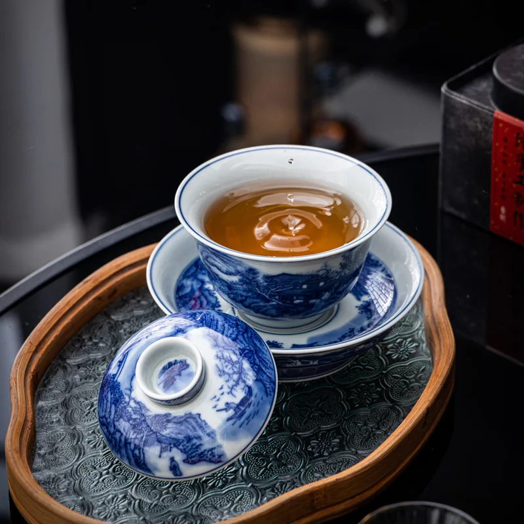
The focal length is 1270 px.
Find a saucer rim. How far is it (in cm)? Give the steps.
Location: (313, 349)
Edges: (148, 284), (411, 308)
Size in the image = √((411 - 148)² + (308 - 284)²) = 264 px
Physical size ≈ 12.1 cm
Depth = focal length · physical size / size in the image = 1270 · 12.1 / 264 = 58.2 cm
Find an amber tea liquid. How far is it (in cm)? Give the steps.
Location: (282, 220)
Edges: (204, 220), (362, 220)
Size in the image = 362 - 204 = 158 px
Physical size ≈ 7.6 cm
Depth = focal length · physical size / size in the image = 1270 · 7.6 / 158 = 61.1 cm
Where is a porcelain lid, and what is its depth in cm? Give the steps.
Location: (187, 395)
Edges: (110, 447), (263, 342)
Size in the image = √((263 - 110)² + (447 - 342)²) = 186 px
Physical size ≈ 7.9 cm
Depth = focal length · physical size / size in the image = 1270 · 7.9 / 186 = 53.9 cm
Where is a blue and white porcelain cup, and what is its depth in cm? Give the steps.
Location: (283, 275)
Edges: (236, 151), (330, 316)
Size in the image = √((330 - 236)² + (316 - 151)²) = 190 px
Physical size ≈ 8.9 cm
Depth = focal length · physical size / size in the image = 1270 · 8.9 / 190 = 59.5 cm
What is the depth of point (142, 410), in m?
0.535
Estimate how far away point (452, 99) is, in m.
0.700
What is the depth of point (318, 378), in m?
0.612
